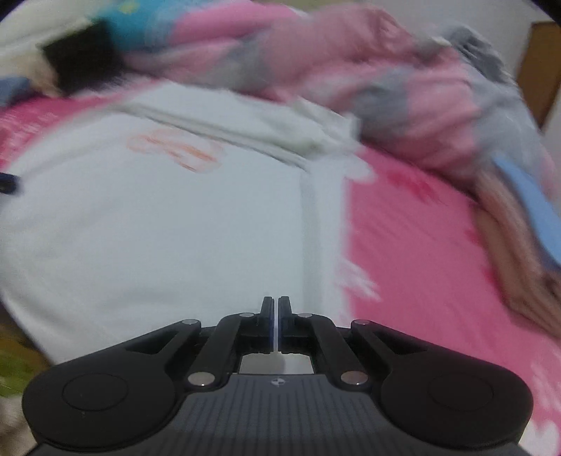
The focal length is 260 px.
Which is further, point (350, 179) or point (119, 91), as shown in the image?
point (119, 91)

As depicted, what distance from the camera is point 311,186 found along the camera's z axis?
31.3cm

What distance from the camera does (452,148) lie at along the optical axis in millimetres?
436

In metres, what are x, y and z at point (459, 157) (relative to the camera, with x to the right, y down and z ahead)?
(0.379, -0.174, 0.435)

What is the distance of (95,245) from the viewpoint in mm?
197

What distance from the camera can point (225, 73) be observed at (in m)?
0.513

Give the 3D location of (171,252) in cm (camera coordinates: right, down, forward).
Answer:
(-9.2, 1.0, 21.2)

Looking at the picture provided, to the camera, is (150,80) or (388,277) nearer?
(388,277)

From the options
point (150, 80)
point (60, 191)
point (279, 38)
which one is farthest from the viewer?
point (150, 80)

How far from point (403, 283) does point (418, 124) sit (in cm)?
36.0

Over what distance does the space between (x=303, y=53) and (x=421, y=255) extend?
505 mm

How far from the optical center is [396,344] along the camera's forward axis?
0.246 ft

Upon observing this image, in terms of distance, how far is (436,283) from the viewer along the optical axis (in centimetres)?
26.4

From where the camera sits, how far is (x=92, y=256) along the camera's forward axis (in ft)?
0.618

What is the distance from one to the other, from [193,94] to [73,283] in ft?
1.552

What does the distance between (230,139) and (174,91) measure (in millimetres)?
261

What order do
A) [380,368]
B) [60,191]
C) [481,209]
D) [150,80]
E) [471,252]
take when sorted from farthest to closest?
1. [150,80]
2. [481,209]
3. [471,252]
4. [60,191]
5. [380,368]

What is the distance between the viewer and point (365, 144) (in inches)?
19.80

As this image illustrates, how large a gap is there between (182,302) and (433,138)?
0.527 m

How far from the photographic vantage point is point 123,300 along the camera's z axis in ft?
0.561

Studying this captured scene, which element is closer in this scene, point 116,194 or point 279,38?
point 116,194

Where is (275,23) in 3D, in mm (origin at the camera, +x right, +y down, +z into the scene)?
(-9, -576, 521)

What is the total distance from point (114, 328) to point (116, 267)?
0.183ft
